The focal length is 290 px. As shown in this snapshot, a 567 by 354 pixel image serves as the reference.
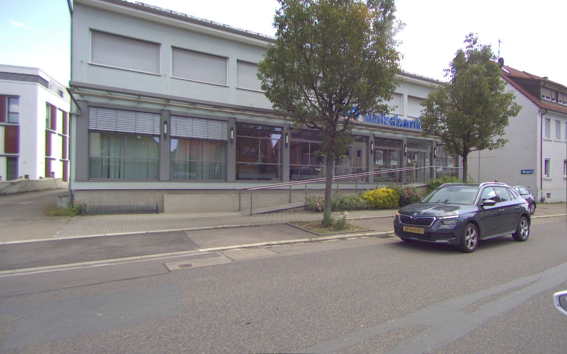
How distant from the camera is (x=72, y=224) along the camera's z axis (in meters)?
8.56

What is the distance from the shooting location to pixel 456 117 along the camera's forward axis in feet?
39.1

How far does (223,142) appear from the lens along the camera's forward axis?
13.7 meters

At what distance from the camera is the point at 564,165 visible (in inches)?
958

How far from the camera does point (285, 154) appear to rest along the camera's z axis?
15.1 meters

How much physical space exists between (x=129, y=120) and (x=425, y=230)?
1144cm

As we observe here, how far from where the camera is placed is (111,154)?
458 inches

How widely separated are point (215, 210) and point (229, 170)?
2.06 meters

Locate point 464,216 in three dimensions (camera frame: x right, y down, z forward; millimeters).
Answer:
(4067, 820, 6619)

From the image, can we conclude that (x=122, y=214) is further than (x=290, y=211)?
No

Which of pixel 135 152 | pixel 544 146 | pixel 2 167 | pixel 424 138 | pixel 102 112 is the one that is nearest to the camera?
pixel 102 112

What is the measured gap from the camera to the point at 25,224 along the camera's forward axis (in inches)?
334

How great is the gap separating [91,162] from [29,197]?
5459 mm

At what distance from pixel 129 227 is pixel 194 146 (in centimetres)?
584

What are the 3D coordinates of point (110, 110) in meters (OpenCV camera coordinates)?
(-6.97, -2.63, 11.56)

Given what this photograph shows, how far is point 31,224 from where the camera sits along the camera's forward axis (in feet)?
28.2

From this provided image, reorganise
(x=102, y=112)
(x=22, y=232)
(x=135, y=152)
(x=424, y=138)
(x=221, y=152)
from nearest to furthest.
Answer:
(x=22, y=232) < (x=102, y=112) < (x=135, y=152) < (x=221, y=152) < (x=424, y=138)

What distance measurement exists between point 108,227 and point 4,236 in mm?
2175

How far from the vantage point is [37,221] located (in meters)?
8.91

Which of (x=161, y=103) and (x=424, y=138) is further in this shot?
(x=424, y=138)

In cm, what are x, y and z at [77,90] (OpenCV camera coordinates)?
(-686, -282, 958)

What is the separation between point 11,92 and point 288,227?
35.3m

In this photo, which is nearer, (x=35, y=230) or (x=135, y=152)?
(x=35, y=230)
